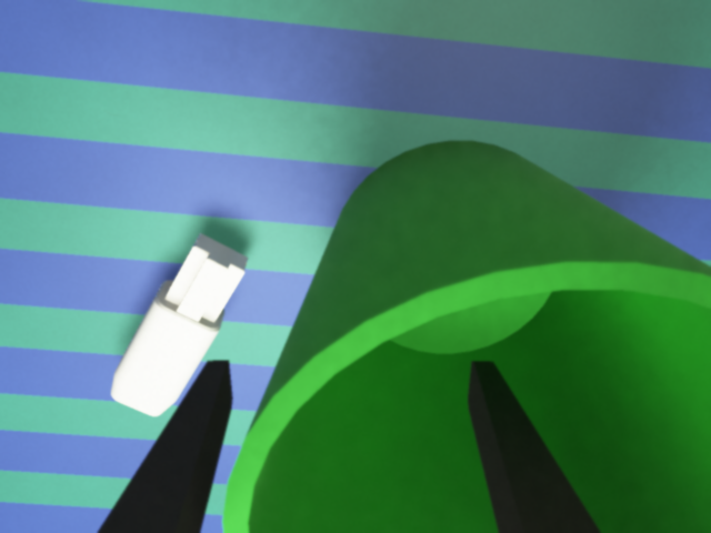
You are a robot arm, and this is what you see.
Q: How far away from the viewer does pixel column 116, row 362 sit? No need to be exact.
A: It's about 158 millimetres away.
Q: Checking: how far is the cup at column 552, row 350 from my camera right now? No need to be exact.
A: Somewhere near 139 millimetres.
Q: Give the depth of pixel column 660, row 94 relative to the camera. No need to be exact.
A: The depth is 129 millimetres.
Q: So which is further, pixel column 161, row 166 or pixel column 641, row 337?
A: Pixel column 161, row 166 lies farther out.
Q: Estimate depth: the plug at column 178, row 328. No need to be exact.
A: About 139 millimetres.
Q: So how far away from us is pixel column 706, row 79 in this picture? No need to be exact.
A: Close to 128 millimetres.
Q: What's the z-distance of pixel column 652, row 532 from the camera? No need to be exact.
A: 104 millimetres, roughly.
